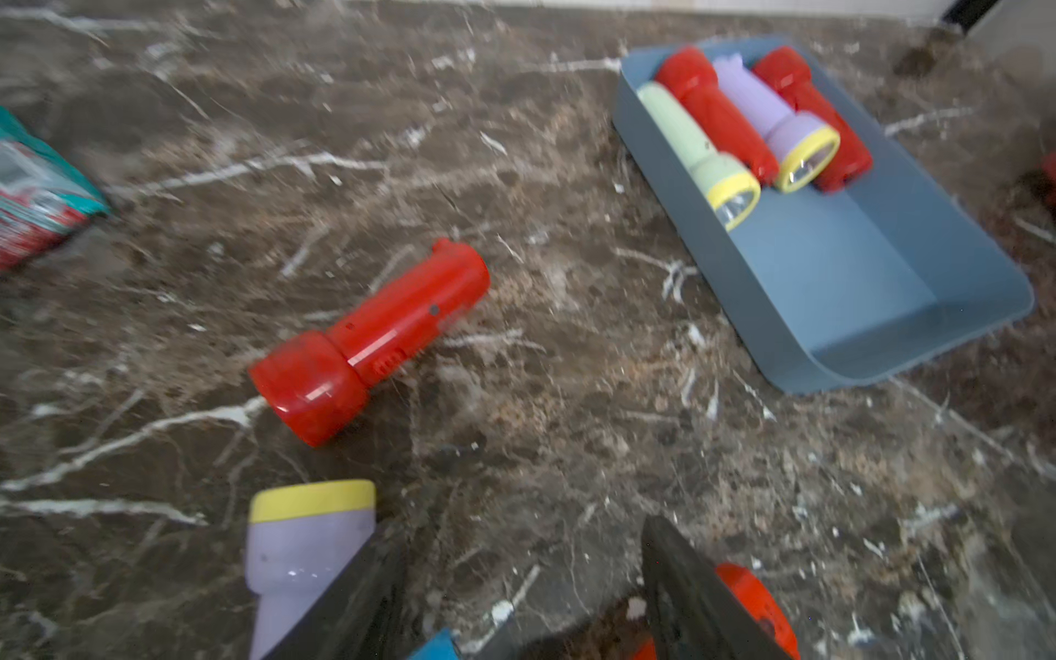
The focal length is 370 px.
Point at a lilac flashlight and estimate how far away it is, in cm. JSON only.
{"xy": [801, 138], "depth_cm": 26.6}
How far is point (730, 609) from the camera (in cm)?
6.5
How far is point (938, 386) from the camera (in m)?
0.245
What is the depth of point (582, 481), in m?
0.196
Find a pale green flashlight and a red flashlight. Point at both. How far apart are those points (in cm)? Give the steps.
Pale green flashlight: at (724, 180), depth: about 23.6 cm
Red flashlight: at (317, 374), depth: about 16.1 cm
Difference across the image: about 24.3 cm
Depth difference = 23.6 - 16.1 = 7.5 cm
Distance = sqrt(difference across the image^2 + depth difference^2) = sqrt(24.3^2 + 7.5^2) = 25.4 cm
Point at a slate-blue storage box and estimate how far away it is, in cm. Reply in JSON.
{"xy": [863, 278], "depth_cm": 27.4}
